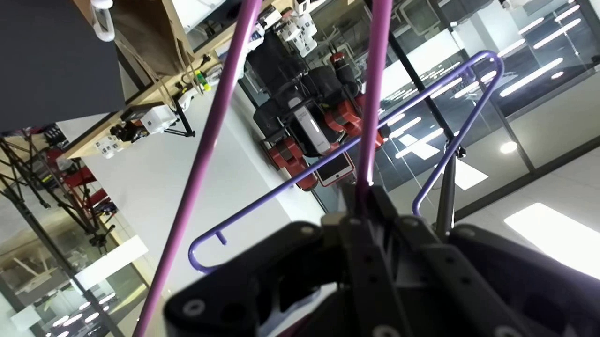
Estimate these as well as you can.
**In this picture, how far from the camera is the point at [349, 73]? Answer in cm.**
About 242.2 cm.

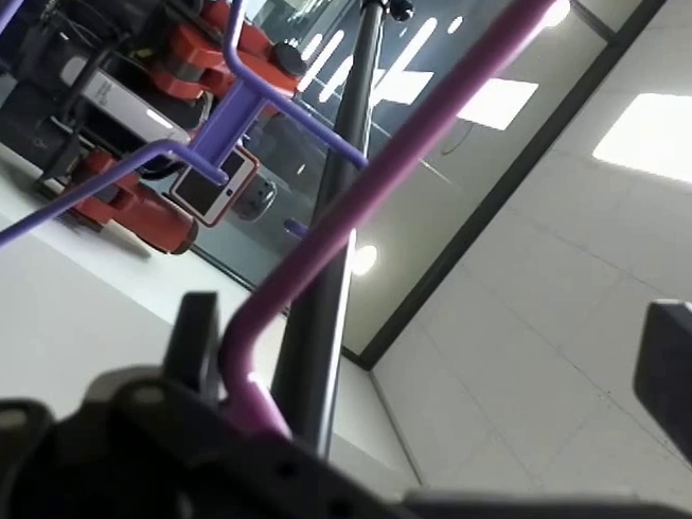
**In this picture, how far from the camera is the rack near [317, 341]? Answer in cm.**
About 28.1 cm.

